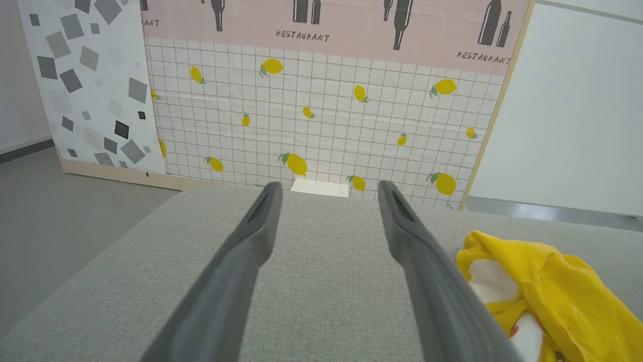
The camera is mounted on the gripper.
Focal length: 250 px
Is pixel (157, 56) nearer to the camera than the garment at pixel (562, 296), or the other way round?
garment at pixel (562, 296)
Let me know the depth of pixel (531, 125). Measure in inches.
39.4
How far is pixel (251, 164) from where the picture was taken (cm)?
100.8
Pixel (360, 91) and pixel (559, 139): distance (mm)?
910
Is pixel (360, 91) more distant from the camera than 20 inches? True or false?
True.
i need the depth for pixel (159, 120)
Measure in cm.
96.9
